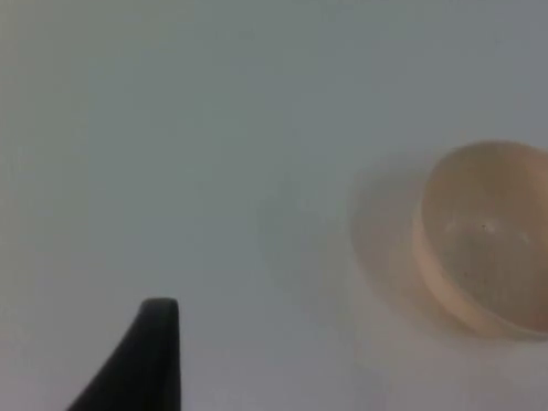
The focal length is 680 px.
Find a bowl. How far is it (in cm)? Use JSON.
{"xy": [487, 236], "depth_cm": 52.0}
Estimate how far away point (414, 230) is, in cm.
48.9
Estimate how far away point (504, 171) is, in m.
0.495
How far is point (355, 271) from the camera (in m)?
0.493
